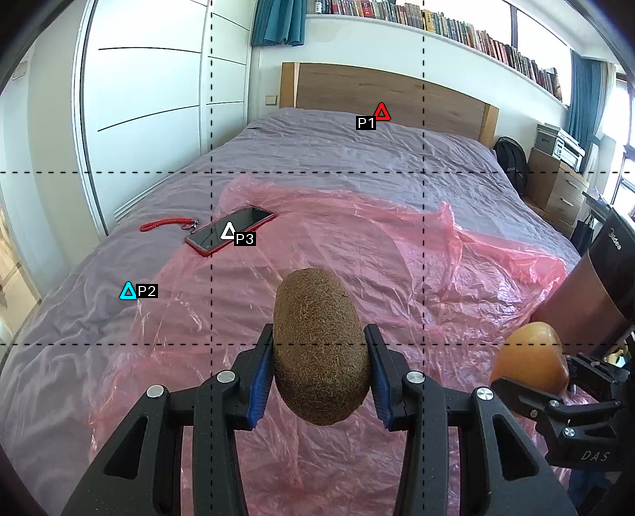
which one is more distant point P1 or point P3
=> point P1
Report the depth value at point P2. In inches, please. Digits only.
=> 9.7
